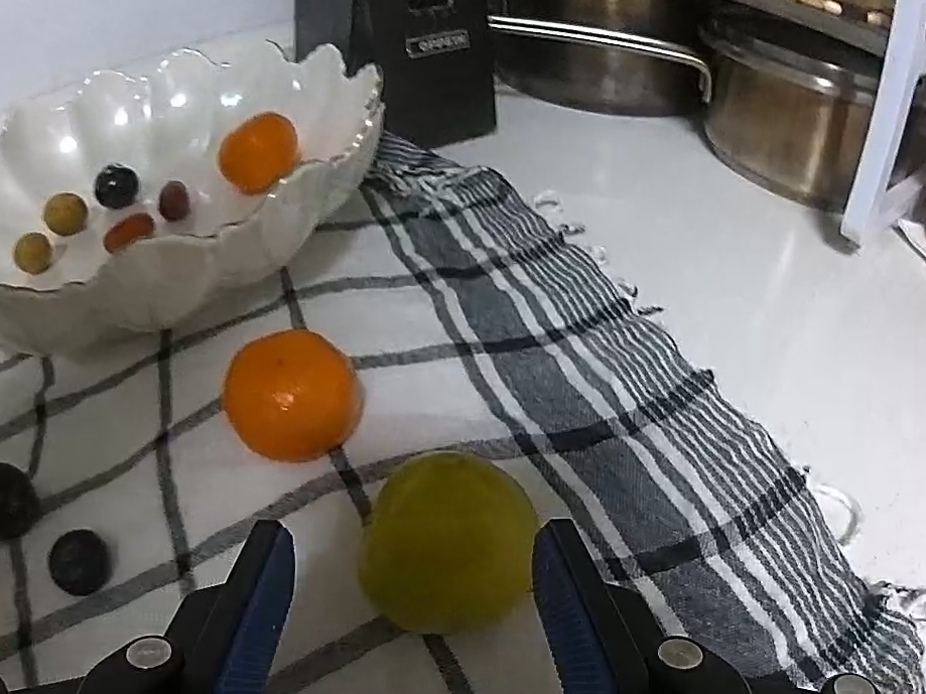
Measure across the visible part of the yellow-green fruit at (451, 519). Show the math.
Real size ~ 4.7 cm
Edge pixels: (436, 635), (460, 451)
Size in the image = sqrt((460 - 436)**2 + (635 - 451)**2) = 186 px
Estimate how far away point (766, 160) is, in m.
0.33
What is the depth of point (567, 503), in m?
0.19
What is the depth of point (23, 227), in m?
0.33
